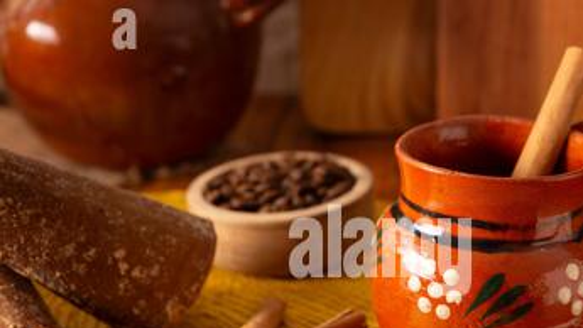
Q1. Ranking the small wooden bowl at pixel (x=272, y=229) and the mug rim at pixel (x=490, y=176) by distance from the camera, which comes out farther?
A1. The small wooden bowl is the more distant one.

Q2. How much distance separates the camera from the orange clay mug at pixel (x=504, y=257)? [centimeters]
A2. It's roughly 51.7 centimeters from the lens.

